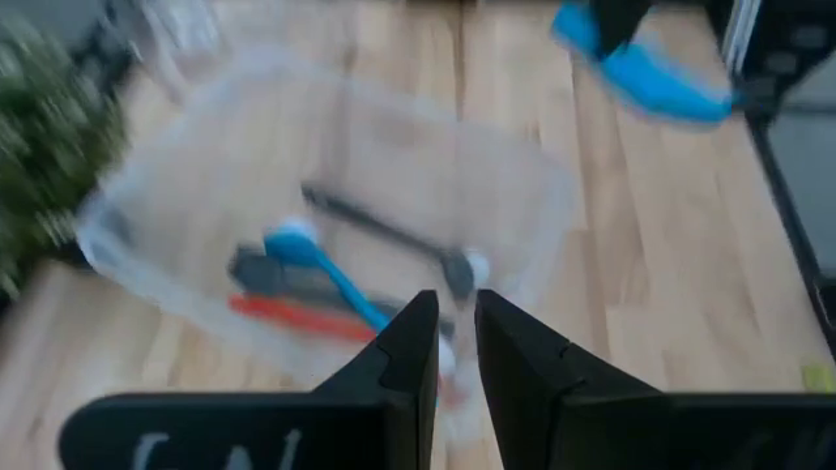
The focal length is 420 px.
- Teleop check — nudging the hand 10 centimeters forward, would it still be short of the brushes at (327, 282)? Answer yes or no.
= yes
- If I wanted my jaws lined up with the brushes at (327, 282), how far would I slide sideways? Report lengths in cm. Positive means right.
= -9.5
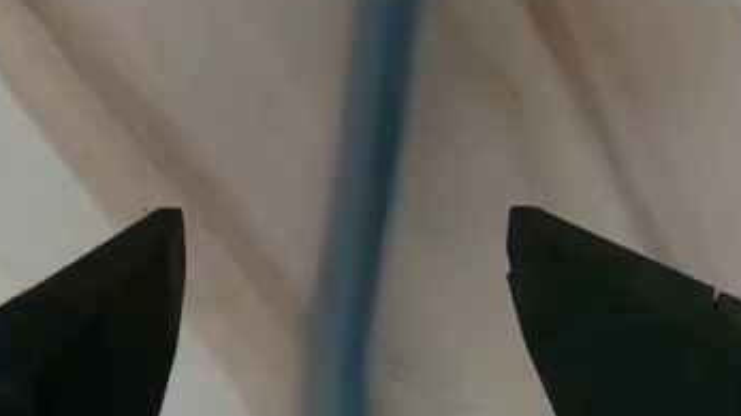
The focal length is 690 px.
- Teleop check — nudging the hand 1 centimeter forward, would it still be short of the grey brush at (381, 11)? Answer yes or no.
= yes
- If I wanted my jaws lined up with the grey brush at (381, 11), how far would I slide sideways? Report lengths in cm. Positive means right.
= +0.6
